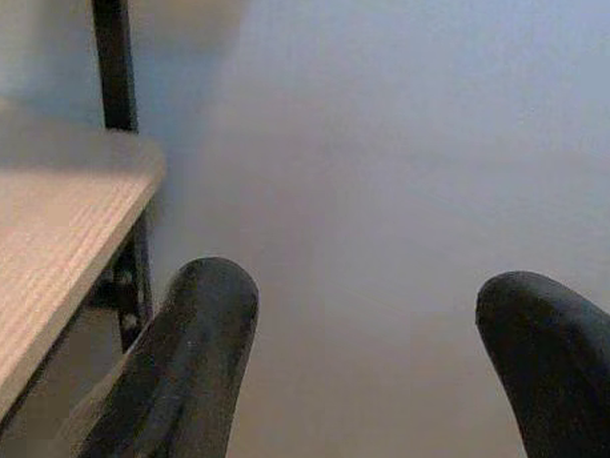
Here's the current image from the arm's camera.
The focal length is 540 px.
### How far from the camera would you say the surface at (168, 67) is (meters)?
0.41 m

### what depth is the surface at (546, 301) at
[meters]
0.08 m

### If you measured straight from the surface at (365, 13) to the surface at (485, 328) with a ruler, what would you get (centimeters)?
33 cm

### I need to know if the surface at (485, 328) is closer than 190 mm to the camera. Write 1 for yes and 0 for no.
1

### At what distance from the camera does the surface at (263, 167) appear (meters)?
0.45 m

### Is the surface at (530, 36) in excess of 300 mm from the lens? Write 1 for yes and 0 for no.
1

